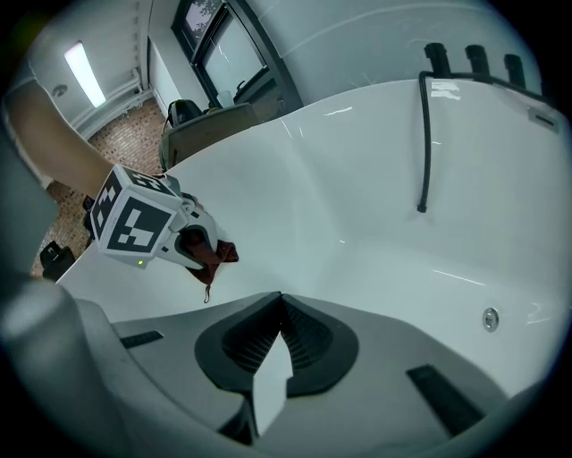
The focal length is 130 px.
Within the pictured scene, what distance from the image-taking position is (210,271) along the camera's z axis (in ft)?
0.781

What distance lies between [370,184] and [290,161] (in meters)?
0.219

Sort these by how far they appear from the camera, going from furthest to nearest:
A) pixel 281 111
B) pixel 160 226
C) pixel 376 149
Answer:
1. pixel 281 111
2. pixel 376 149
3. pixel 160 226

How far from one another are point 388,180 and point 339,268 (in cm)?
26.4

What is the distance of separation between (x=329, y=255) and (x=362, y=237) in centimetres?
11.3

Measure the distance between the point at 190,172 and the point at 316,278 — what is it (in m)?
0.408

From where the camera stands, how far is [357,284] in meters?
0.315

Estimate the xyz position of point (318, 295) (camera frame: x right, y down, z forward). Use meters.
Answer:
(0.103, 0.178, 0.342)

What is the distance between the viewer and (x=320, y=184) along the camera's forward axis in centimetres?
36.8

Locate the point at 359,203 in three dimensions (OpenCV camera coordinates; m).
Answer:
(0.213, -0.073, 0.332)

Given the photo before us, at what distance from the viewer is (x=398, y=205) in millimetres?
264

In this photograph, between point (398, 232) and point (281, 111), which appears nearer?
point (398, 232)

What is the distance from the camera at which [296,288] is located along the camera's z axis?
35.6 cm

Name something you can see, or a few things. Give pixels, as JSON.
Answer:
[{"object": "black hose", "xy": [427, 144]}]

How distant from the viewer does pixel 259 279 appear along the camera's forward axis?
31.9 centimetres

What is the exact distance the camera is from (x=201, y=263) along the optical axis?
0.715 feet

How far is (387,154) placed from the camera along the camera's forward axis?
0.768ft

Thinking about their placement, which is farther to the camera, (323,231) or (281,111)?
(281,111)
